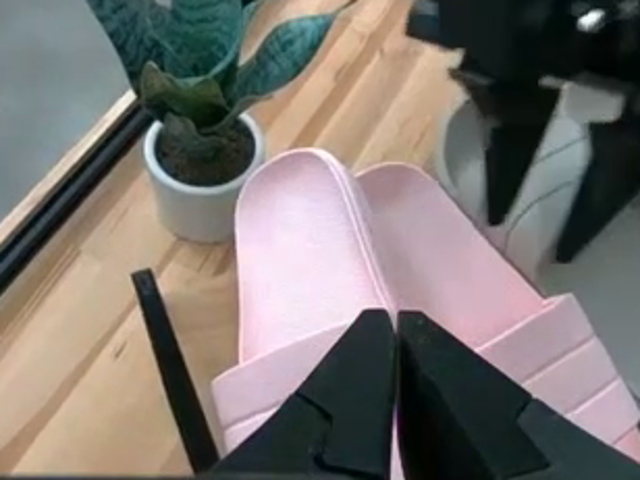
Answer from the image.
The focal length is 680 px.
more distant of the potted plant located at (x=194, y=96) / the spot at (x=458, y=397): potted plant located at (x=194, y=96)
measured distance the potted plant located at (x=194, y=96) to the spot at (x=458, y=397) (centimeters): 37.9
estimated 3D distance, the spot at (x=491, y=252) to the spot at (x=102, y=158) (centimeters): 36.7
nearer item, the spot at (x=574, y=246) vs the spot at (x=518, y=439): spot at (x=518, y=439)
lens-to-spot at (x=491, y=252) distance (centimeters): 37.2
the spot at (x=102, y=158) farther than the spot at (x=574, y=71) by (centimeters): 29.1
